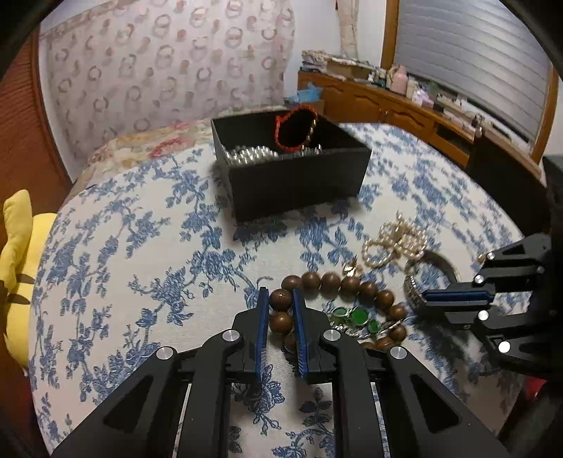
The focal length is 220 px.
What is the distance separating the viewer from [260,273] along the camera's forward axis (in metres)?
0.153

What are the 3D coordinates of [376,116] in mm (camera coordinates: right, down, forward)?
(681, -885, 1264)

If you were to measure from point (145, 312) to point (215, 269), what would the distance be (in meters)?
0.063

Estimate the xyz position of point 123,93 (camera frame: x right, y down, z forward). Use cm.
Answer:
(-133.9, -123.6, 114.2)

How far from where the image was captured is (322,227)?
0.603 feet

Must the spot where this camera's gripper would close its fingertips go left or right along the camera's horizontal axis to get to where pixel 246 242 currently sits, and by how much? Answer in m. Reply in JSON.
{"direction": "left", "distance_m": 0.028}

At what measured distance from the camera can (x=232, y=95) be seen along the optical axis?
66.05 inches

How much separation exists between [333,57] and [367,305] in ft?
6.511

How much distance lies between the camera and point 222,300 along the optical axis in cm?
13.8

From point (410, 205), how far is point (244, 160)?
19.4 cm

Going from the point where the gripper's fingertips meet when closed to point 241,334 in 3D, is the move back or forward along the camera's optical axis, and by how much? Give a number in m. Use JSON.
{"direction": "back", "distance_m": 0.052}

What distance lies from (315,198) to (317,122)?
4.56 inches

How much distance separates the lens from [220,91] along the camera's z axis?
5.251 feet

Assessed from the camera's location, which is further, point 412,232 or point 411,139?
point 411,139

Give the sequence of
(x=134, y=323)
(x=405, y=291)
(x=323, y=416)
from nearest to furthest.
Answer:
(x=323, y=416) → (x=134, y=323) → (x=405, y=291)

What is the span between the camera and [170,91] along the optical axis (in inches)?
54.11

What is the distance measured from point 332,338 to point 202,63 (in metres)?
2.129

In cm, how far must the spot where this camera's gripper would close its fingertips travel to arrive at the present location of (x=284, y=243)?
5.1

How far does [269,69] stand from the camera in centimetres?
160.1

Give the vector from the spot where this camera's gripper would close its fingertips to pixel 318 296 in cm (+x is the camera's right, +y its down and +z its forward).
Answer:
(2.5, 0.4, 1.2)

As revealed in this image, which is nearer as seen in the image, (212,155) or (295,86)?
(212,155)

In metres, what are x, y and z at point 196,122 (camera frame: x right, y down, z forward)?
(-0.529, -0.724, 1.127)

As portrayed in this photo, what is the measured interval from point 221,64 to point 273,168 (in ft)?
6.670

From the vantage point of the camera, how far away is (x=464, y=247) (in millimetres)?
175

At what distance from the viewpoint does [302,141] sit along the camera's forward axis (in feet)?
0.879

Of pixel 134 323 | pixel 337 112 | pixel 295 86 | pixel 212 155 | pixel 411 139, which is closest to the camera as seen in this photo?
pixel 134 323

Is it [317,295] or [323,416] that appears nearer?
[323,416]
